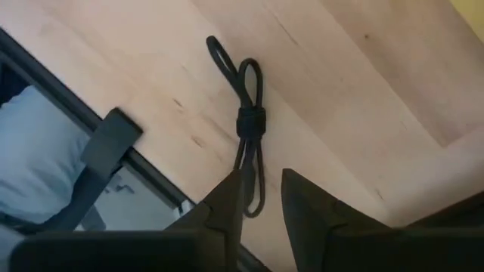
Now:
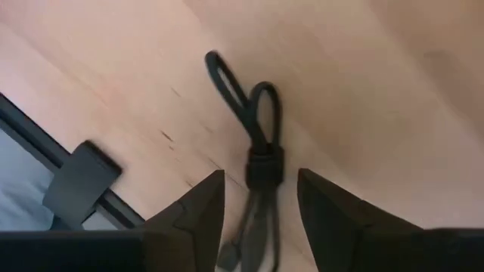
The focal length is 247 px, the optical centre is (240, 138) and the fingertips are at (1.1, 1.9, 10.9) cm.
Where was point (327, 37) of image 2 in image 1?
[293, 25]
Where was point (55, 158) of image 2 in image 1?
[90, 122]
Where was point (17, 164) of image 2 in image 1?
[58, 128]
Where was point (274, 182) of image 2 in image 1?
[259, 133]
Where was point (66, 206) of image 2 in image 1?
[98, 162]
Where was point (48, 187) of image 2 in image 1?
[83, 148]
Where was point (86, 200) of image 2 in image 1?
[114, 157]
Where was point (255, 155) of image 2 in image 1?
[243, 111]
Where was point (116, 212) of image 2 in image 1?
[138, 167]
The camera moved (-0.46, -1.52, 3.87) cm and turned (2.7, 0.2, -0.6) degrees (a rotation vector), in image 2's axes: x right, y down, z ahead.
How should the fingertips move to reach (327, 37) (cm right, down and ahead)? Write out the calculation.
Same point in image 1: (293, 25)
Lens distortion: small
Corrected for the turn = (293, 25) rotated by (-2.7, -0.2, 0.6) degrees = (292, 39)
Shift in x = 292 − 327 = -35 px
Pixels from centre = 292 − 240 = 52 px
Depth = (focal length × move right − pixels from centre × move ahead) / shift = (247 × (-0.46) − 52 × 3.87) / (-35) = (-113.62 − 201.24) / (-35) = -314.86 / (-35) = 9.0 cm
Right of the camera = (x − centre x) × depth / focal length = (327 − 240) × 9.0 / 247 = 3.2 cm
Down from the camera = (y − centre y) × depth / focal length = (37 − 138) × 9.0 / 247 = -3.7 cm
Offset = (right, down, depth) − fingertips = (3.2, -3.7, 9.0) − (1.1, 1.9, 10.9) = (2.1, -5.6, -1.9) cm
Between the fingers? no
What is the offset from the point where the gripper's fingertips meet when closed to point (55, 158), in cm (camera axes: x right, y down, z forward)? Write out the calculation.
Same point in image 1: (90, 122)
Lens distortion: small
Corrected for the turn = (90, 122) rotated by (-2.7, -0.2, 0.6) degrees = (89, 132)
Shift in x = 89 − 55 = 34 px
Pixels from centre = 89 − 240 = -151 px
Depth = (focal length × move right − pixels from centre × move ahead) / shift = (247 × (-0.46) − (-151) × 3.87) / 34 = (-113.62 − (-584.37)) / 34 = 470.75 / 34 = 13.8 cm
Right of the camera = (x − centre x) × depth / focal length = (55 − 240) × 13.8 / 247 = -10.3 cm
Down from the camera = (y − centre y) × depth / focal length = (158 − 138) × 13.8 / 247 = 1.1 cm
Offset = (right, down, depth) − fingertips = (-10.3, 1.1, 13.8) − (1.1, 1.9, 10.9) = (-11.4, -0.8, 2.9) cm
Between the fingers? no
